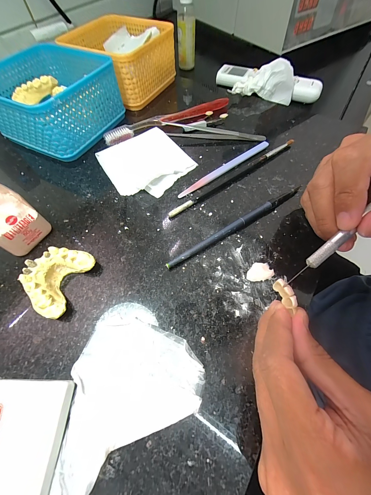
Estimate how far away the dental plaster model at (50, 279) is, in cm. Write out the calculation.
Edges: (84, 251), (42, 317)
Real size across the view ≈ 6.3 cm
Apparent size = √((84 - 42)² + (317 - 251)²) = 78 px
Focal length ≈ 200 px
Distance = focal length · real size / apparent size = 200 · 6.3 / 78 = 16.2 cm
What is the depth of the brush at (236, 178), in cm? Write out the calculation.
Edges: (168, 217), (293, 142)
Real size across the view ≈ 16.7 cm
Apparent size = √((293 - 168)² + (217 - 142)²) = 146 px
Distance = focal length · real size / apparent size = 200 · 16.7 / 146 = 22.9 cm
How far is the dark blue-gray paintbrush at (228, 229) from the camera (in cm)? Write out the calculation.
Edges: (166, 266), (298, 190)
Real size across the view ≈ 14.9 cm
Apparent size = √((298 - 166)² + (266 - 190)²) = 152 px
Distance = focal length · real size / apparent size = 200 · 14.9 / 152 = 19.6 cm
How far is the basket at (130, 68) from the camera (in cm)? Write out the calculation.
Edges: (55, 42), (174, 42)
Real size across the view ≈ 18.5 cm
Apparent size = 174 - 55 = 119 px
Distance = focal length · real size / apparent size = 200 · 18.5 / 119 = 31.1 cm
